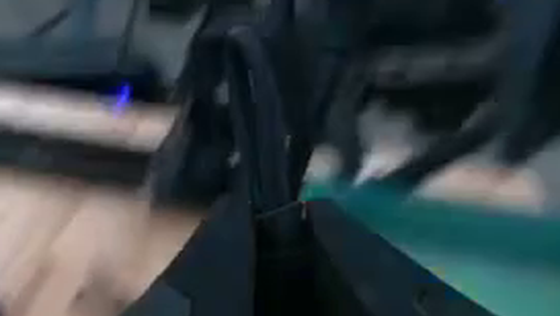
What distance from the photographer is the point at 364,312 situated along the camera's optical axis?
7.0 cm

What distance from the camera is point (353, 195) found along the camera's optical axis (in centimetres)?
61.5

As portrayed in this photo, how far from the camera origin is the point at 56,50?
4.804 feet

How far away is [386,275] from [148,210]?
59.0 centimetres

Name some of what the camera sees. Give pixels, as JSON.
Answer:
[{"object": "cable", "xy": [265, 132]}]

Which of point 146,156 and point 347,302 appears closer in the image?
point 347,302

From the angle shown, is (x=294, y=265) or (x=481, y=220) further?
(x=481, y=220)

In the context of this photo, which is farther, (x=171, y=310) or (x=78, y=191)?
(x=78, y=191)

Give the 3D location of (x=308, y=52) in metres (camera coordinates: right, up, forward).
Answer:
(0.010, 0.039, 0.248)

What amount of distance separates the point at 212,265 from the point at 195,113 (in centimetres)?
58.1

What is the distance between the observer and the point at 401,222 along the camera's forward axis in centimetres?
62.6

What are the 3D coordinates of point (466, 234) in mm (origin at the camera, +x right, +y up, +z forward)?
(168, -69, 629)

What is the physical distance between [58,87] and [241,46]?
4.349ft

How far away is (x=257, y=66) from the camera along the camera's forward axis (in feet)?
0.36

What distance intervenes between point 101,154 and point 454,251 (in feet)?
1.23

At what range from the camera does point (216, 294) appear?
0.237 ft

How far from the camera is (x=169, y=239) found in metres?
0.61

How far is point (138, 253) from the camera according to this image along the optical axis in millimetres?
590
